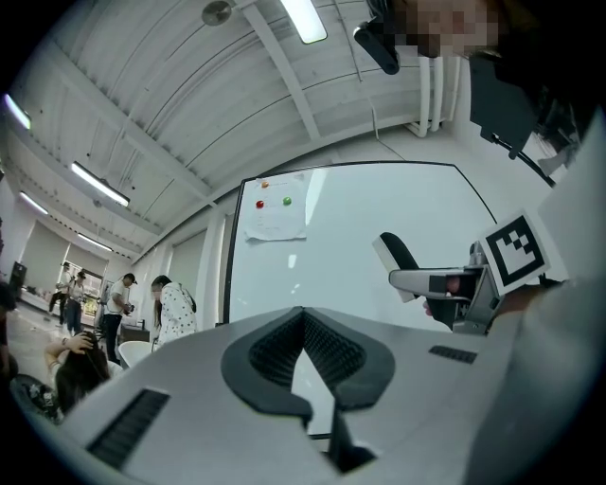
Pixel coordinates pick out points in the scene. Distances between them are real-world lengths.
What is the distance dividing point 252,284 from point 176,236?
320.0 centimetres

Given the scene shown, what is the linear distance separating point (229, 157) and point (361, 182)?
176.4 cm

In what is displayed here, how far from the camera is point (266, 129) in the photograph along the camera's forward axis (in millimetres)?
1345

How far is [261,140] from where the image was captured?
1457mm

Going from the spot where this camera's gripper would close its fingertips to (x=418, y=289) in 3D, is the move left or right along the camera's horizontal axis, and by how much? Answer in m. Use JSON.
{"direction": "right", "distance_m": 0.132}

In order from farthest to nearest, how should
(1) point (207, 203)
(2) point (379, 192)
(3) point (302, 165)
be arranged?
(1) point (207, 203)
(3) point (302, 165)
(2) point (379, 192)

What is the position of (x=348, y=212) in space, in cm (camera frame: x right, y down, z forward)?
(15.8, -9.2, 46.3)

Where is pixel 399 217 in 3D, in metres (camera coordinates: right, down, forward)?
(0.336, -0.078, 0.437)

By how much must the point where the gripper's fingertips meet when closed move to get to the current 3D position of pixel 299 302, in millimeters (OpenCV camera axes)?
(-14, 108, 241)

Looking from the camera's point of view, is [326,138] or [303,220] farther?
[326,138]

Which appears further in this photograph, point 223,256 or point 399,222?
point 223,256

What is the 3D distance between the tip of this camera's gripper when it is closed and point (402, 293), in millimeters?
154

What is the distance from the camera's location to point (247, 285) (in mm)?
385

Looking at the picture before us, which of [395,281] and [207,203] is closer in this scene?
[395,281]

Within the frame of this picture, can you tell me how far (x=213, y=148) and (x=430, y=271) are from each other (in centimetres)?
211.7

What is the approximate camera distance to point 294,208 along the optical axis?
49.1cm

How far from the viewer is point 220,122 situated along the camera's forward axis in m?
1.17

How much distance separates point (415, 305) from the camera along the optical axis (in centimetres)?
31.0

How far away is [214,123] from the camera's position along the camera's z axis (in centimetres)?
115.9

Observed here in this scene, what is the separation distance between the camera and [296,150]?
144.7cm

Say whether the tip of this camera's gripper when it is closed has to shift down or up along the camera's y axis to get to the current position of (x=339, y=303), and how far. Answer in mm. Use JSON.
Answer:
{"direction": "down", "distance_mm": 109}

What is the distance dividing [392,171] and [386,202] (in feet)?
0.68

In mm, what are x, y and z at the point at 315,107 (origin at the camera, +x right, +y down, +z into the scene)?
(146, -1394, 1185)

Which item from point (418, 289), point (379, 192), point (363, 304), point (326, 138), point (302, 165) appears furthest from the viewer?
point (302, 165)

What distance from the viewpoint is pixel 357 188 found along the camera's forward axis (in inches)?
20.08

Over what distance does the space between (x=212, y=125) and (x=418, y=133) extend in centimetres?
226.3

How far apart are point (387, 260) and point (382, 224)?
26.9 cm
